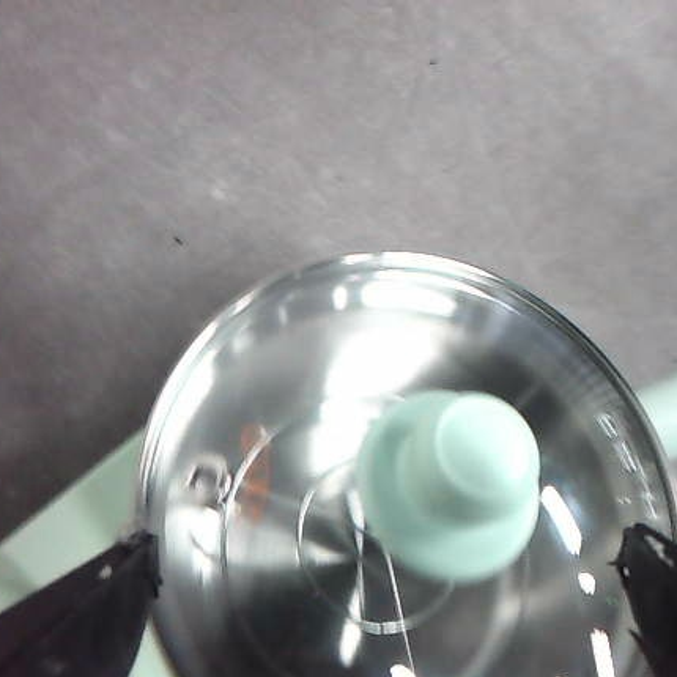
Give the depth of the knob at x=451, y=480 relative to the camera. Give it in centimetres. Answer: 16.2 cm
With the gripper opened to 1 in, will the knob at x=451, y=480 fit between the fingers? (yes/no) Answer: no
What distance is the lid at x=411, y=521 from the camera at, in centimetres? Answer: 17.5 cm
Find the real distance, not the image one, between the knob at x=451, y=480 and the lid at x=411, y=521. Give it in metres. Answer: 0.020 m
